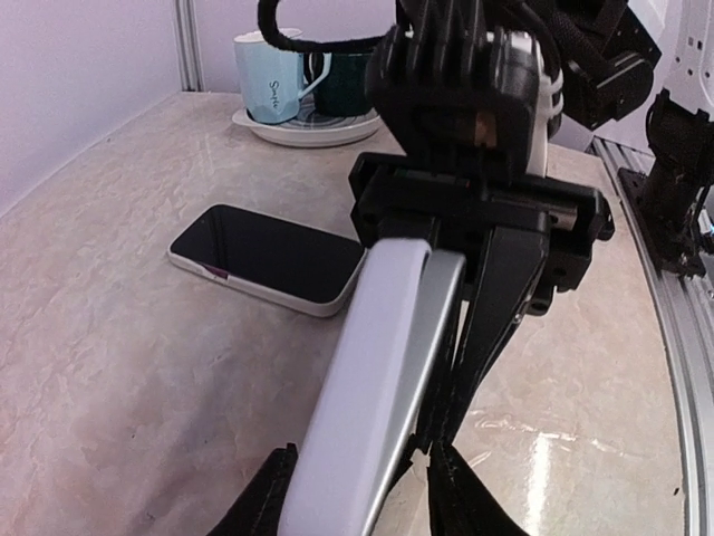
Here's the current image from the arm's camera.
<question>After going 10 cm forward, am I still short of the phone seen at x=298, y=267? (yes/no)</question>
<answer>Yes.</answer>
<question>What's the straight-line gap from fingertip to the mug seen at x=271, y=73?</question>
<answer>42.6 cm.</answer>
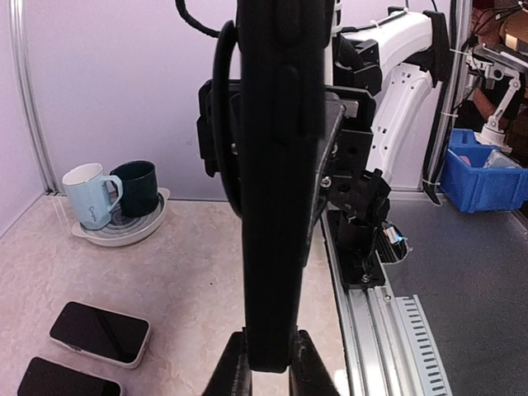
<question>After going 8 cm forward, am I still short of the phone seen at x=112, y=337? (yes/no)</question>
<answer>Yes.</answer>
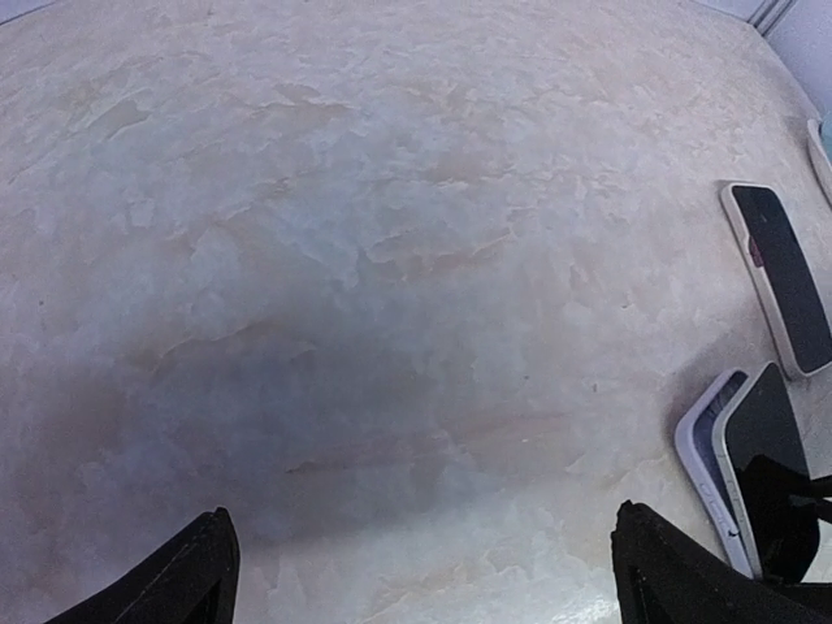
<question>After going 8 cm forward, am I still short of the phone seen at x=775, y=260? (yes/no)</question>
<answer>Yes.</answer>
